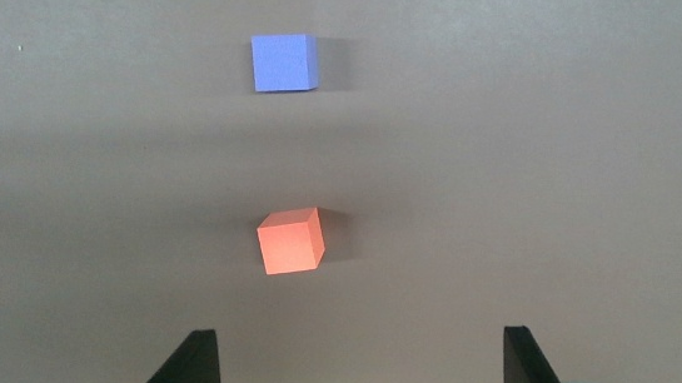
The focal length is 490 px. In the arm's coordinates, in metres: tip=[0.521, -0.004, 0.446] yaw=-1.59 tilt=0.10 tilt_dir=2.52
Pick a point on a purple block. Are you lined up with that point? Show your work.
Purple block: at (284, 64)
Spot straight below the gripper: (401, 137)
Error right in the picture: about -0.124 m
Error up in the picture: about 0.091 m
Picture right, in the arm's axes = (cos(yaw), sin(yaw)) = (cos(-1.59), sin(-1.59)) = (-0.019, -1.000)
Picture up, in the arm's axes = (-sin(yaw), cos(yaw)) = (1.000, -0.019)
Move = error right * picture right + error up * picture up = -0.124 * (-0.019, -1.000) + 0.091 * (1.000, -0.019) = (0.093, 0.122) m
Goal = tip + move = (0.521, -0.004) + (0.093, 0.122) = (0.614, 0.118) m
Length of the move = sqrt(0.093^2 + 0.122^2) = 0.153 m
Lined up (within 0.02 m)? 0.153 >= 0.02, so no
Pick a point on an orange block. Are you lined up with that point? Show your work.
Orange block: at (290, 240)
Spot straight below the gripper: (401, 137)
Error right in the picture: about -0.131 m
Error up in the picture: about -0.114 m
Picture right, in the arm's axes = (cos(yaw), sin(yaw)) = (cos(-1.59), sin(-1.59)) = (-0.019, -1.000)
Picture up, in the arm's axes = (-sin(yaw), cos(yaw)) = (1.000, -0.019)
Move = error right * picture right + error up * picture up = -0.131 * (-0.019, -1.000) + (-0.114) * (1.000, -0.019) = (-0.112, 0.133) m
Goal = tip + move = (0.521, -0.004) + (-0.112, 0.133) = (0.409, 0.129) m
Length of the move = sqrt((-0.112)^2 + 0.133^2) = 0.174 m
Lined up (within 0.02 m)? 0.174 >= 0.02, so no
